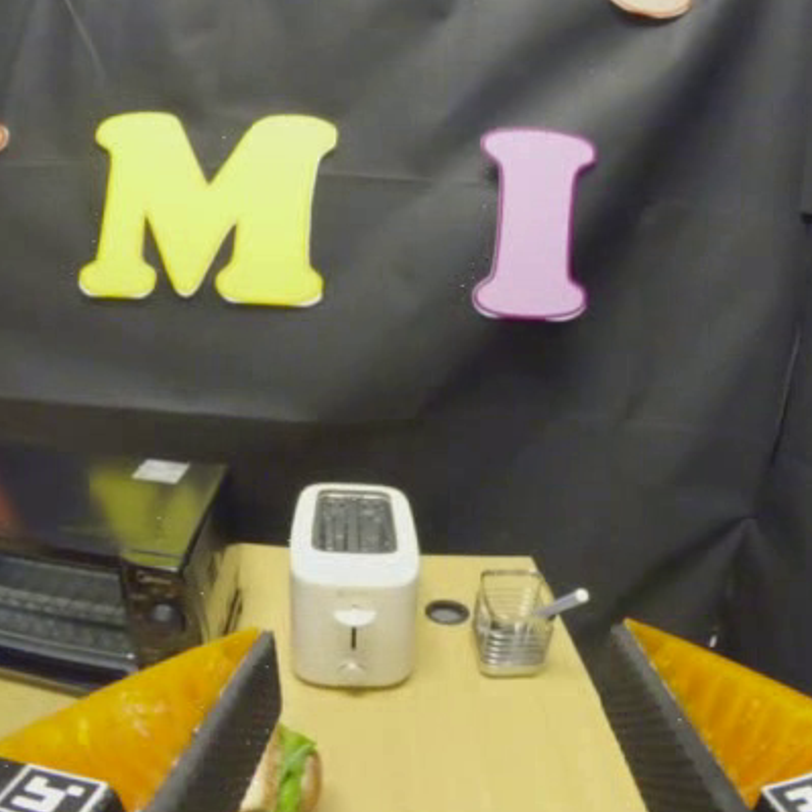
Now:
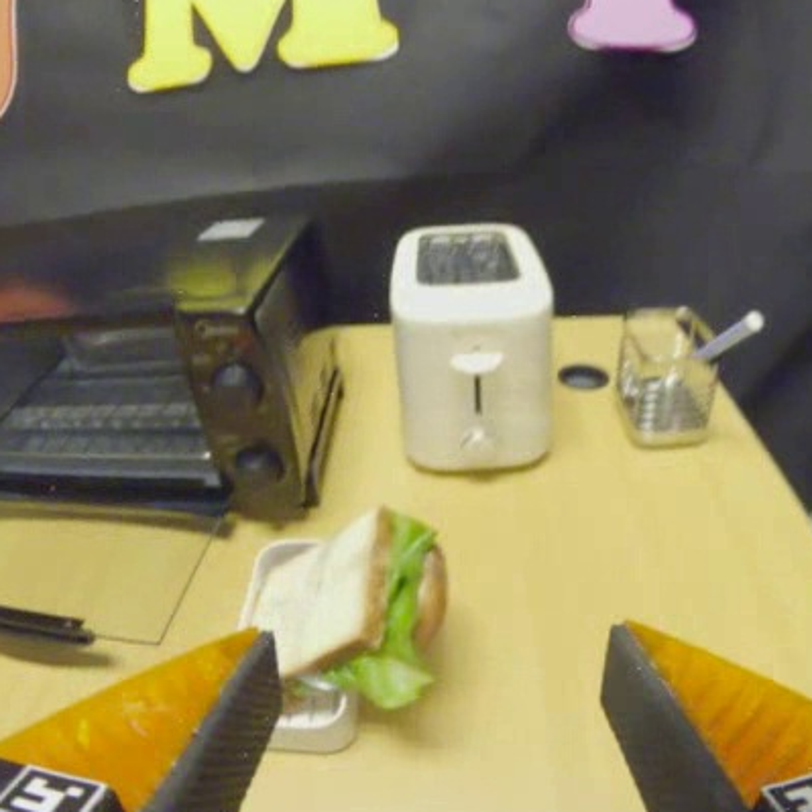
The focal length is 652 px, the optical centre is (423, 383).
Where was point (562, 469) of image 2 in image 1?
[420, 689]
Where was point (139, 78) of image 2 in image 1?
[89, 281]
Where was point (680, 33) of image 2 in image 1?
[571, 304]
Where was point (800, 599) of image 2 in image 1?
[604, 802]
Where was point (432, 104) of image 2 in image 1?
[342, 359]
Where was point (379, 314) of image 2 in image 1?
[278, 546]
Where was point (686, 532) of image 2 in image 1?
[514, 748]
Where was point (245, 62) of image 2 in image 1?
[185, 287]
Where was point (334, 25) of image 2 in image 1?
[268, 266]
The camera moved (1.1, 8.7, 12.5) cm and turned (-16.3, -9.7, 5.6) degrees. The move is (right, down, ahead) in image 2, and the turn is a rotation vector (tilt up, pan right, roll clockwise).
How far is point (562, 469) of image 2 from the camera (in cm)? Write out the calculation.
Same point in image 1: (420, 689)
Lens distortion: too large to triangulate
Estimated depth ≈ 51.4 cm
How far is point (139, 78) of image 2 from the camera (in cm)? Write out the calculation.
Same point in image 1: (89, 281)
Lens distortion: too large to triangulate
Estimated depth ≈ 69.3 cm
